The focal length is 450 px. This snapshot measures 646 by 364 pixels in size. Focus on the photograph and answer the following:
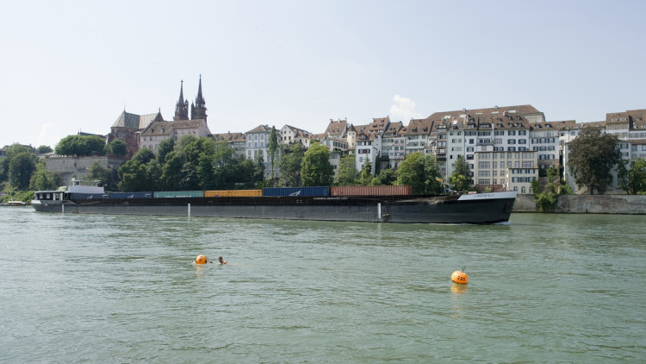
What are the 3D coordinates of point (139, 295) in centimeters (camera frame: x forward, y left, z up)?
(1353, 554, -343)

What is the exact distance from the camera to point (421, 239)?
2698 cm

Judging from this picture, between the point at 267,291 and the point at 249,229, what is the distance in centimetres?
2218

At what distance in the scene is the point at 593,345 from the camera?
380 inches

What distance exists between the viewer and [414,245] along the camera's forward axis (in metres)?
24.3

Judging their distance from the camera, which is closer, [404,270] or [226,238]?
[404,270]

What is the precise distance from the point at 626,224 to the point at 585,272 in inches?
1257

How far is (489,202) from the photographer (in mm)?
36312

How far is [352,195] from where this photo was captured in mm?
44094

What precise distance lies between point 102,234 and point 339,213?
66.9 ft

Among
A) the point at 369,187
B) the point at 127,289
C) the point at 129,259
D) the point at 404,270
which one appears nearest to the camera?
the point at 127,289

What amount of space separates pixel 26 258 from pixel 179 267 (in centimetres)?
853

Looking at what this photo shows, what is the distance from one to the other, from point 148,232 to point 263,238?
10.6 meters

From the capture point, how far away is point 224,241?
27.2 m

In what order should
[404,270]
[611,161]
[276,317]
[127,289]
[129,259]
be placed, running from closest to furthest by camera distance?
[276,317] → [127,289] → [404,270] → [129,259] → [611,161]

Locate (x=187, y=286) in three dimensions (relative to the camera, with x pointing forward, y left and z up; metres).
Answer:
(14.59, 4.43, -3.42)

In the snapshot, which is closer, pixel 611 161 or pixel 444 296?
pixel 444 296

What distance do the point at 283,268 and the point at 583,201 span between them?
204ft

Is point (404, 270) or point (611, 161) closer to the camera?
point (404, 270)

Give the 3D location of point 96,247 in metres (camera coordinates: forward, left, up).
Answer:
(24.30, 12.29, -3.58)

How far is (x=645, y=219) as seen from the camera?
2056 inches

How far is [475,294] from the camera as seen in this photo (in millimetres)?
13516

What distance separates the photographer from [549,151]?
7975 cm
